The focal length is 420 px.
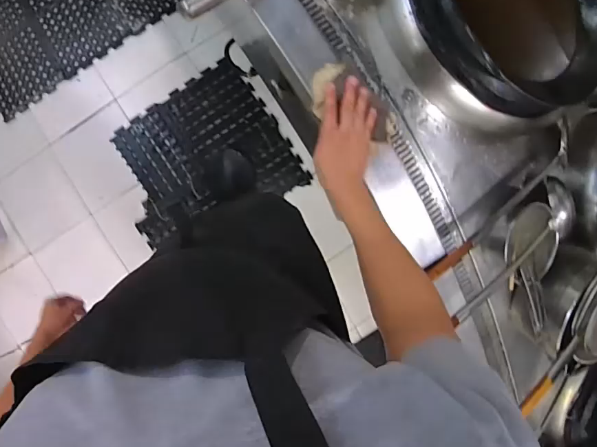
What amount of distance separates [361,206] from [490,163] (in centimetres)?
37.1

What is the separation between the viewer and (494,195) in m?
0.833

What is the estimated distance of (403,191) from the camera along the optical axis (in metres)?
0.718

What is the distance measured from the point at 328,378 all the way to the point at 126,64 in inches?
51.09

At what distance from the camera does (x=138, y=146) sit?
1.301 meters

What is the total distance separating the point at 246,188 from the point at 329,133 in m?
0.687

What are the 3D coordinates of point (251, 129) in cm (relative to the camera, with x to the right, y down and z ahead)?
(-15.3, -31.2, 137.8)

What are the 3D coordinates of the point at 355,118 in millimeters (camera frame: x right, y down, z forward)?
(96, -163, 668)

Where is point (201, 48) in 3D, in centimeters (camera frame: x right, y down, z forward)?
(-30.8, -58.3, 129.7)

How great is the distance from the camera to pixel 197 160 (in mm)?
1357

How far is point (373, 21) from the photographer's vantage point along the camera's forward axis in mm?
721

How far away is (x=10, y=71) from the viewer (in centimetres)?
115.5

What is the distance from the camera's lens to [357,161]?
2.201ft

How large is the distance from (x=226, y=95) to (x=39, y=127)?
2.174 feet

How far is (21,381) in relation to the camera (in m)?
0.279

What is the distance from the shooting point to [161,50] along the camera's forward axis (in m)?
1.265
